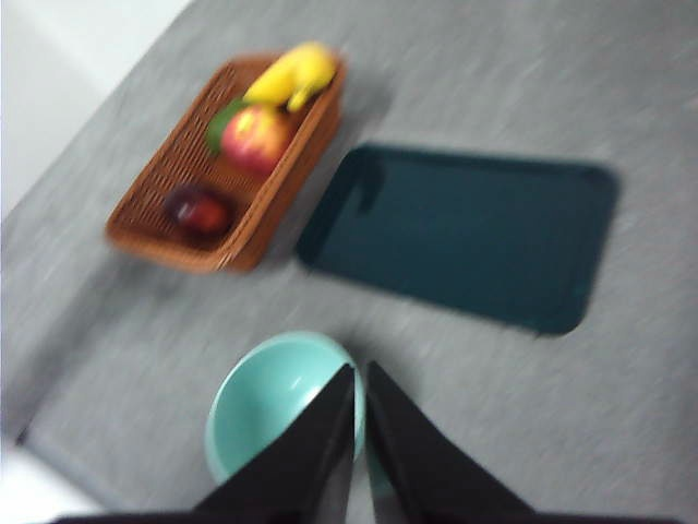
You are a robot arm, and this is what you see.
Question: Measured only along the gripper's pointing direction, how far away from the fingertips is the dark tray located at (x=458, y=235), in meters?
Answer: Around 0.306 m forward.

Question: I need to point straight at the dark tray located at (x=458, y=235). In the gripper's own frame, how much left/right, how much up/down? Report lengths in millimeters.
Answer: You'd move 88 mm to the right and 63 mm down.

